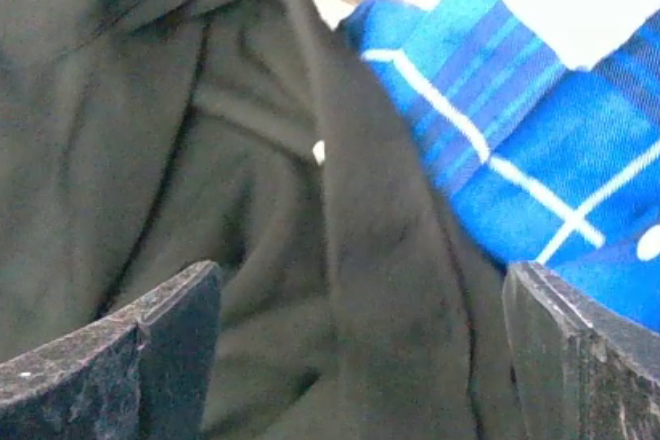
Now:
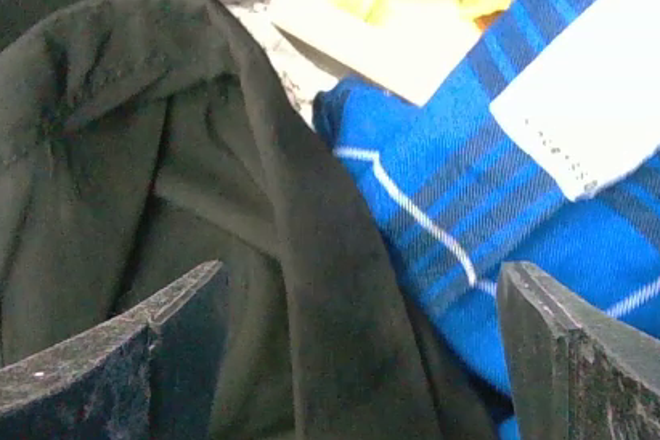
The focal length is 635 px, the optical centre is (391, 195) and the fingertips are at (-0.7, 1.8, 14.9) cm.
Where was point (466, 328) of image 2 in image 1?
[479, 206]
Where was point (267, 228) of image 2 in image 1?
[300, 130]
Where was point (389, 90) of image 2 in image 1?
[406, 2]
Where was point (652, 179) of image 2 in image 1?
[643, 49]
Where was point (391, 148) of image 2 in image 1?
[411, 40]
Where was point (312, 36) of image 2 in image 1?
out of view
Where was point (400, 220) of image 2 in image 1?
[419, 108]
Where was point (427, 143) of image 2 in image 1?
[444, 30]
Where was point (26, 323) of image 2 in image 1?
[84, 198]
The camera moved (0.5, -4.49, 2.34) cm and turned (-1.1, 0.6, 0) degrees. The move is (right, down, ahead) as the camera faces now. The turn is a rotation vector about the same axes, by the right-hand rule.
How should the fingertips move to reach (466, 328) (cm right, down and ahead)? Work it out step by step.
Match in image 1: (479, 206)
Lens distortion: small
Corrected for the turn = (479, 206) rotated by (1.1, -0.6, 0) degrees = (472, 194)
Shift in y = 194 - 328 = -134 px
Pixels from centre = 194 - 195 = -1 px
Depth = (focal length * move down - pixels from centre * move ahead) / shift = (635 * (-4.49) - (-1) * 2.34) / (-134) = (-2851.15 - (-2.34)) / (-134) = -2848.81 / (-134) = 21.3 cm
Right of the camera = (x - centre x) * depth / focal length = (466 - 391) * 21.3 / 635 = 2.5 cm
Down from the camera = (y - centre y) * depth / focal length = (328 - 195) * 21.3 / 635 = 4.5 cm
Offset = (right, down, depth) - fingertips = (2.5, 4.5, 21.3) - (-0.7, 1.8, 14.9) = (3.2, 2.7, 6.4) cm
Would the fingertips close on that exact spot? no
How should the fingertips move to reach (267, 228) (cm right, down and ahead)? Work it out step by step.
Match in image 1: (300, 130)
Lens distortion: small
Corrected for the turn = (300, 130) rotated by (1.1, -0.6, 0) degrees = (293, 118)
Shift in y = 118 - 228 = -110 px
Pixels from centre = 118 - 195 = -77 px
Depth = (focal length * move down - pixels from centre * move ahead) / shift = (635 * (-4.49) - (-77) * 2.34) / (-110) = (-2851.15 - (-180.18)) / (-110) = -2670.97 / (-110) = 24.3 cm
Right of the camera = (x - centre x) * depth / focal length = (267 - 391) * 24.3 / 635 = -4.7 cm
Down from the camera = (y - centre y) * depth / focal length = (228 - 195) * 24.3 / 635 = 1.3 cm
Offset = (right, down, depth) - fingertips = (-4.7, 1.3, 24.3) - (-0.7, 1.8, 14.9) = (-4.0, -0.5, 9.4) cm
Would the fingertips close on that exact spot? no
